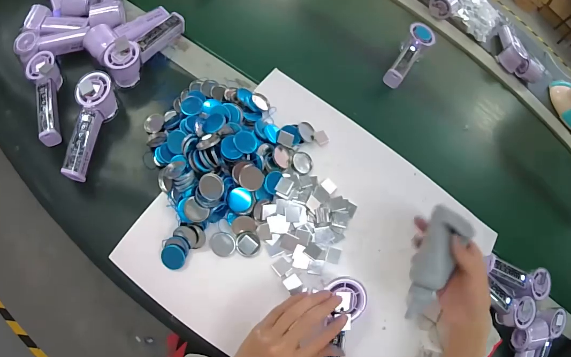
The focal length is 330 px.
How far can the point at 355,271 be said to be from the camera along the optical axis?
43.1cm

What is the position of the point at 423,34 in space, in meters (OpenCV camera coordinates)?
(0.265, -0.269, 0.541)

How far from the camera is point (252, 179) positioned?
42.5cm

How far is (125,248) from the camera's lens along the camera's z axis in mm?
386

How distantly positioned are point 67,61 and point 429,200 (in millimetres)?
648

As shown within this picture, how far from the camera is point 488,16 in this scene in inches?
25.43

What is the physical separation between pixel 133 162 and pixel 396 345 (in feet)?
1.496

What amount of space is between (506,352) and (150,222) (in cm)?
62.0

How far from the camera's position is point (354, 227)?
1.467ft

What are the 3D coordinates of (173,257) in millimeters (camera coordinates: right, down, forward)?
(-139, 101, 386)

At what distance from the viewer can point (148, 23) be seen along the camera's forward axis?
0.447 metres

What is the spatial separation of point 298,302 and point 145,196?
9.46 inches

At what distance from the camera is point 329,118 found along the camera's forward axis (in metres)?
0.483

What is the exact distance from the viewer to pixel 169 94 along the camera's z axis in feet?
1.513

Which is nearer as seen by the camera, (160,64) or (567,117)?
(160,64)

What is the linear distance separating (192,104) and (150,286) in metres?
0.250

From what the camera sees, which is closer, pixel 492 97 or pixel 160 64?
pixel 160 64

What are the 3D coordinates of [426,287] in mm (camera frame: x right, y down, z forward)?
(172, 139, 364)

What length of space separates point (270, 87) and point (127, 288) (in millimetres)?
355

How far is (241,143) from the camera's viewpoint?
42.2cm
